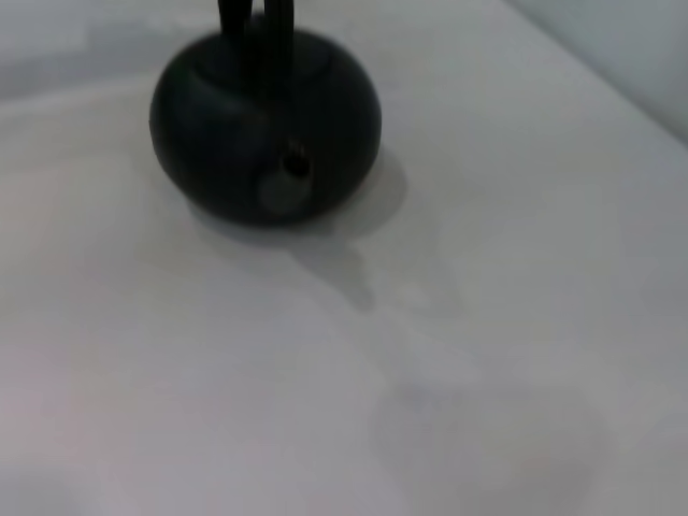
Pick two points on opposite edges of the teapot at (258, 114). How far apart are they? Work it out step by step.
True size ~ 11.5 cm
Endpoints: (186, 47), (345, 197)
Apparent size = sqrt((345 - 186)**2 + (197 - 47)**2) = 219 px
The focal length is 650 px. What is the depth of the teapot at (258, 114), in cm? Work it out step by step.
Distance from the camera = focal length * true size / apparent size = 650 * 11.5 / 219 = 34.1 cm
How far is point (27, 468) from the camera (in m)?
0.27
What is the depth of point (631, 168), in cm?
42.6
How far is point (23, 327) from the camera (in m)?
0.32
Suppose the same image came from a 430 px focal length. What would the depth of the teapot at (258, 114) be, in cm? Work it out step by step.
Distance from the camera = focal length * true size / apparent size = 430 * 11.5 / 219 = 22.6 cm
